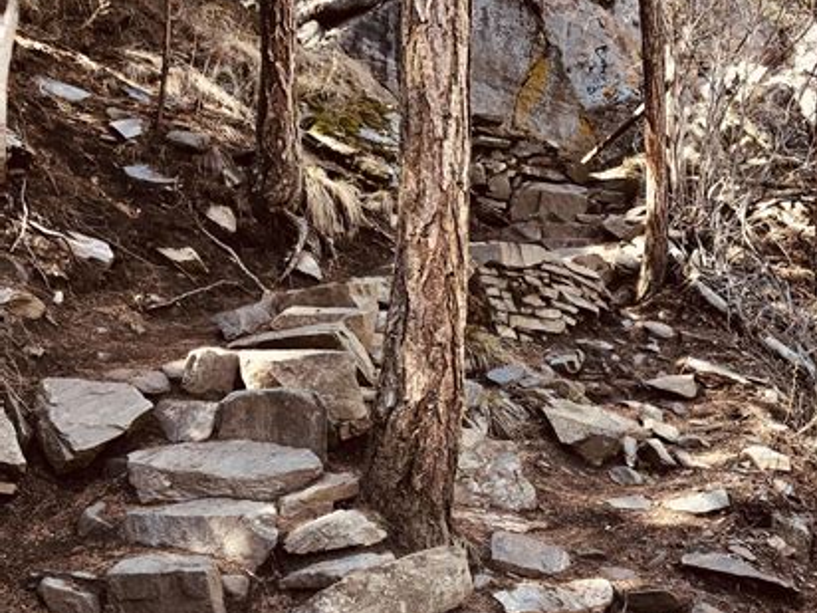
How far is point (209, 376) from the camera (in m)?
5.129
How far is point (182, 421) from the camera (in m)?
4.812
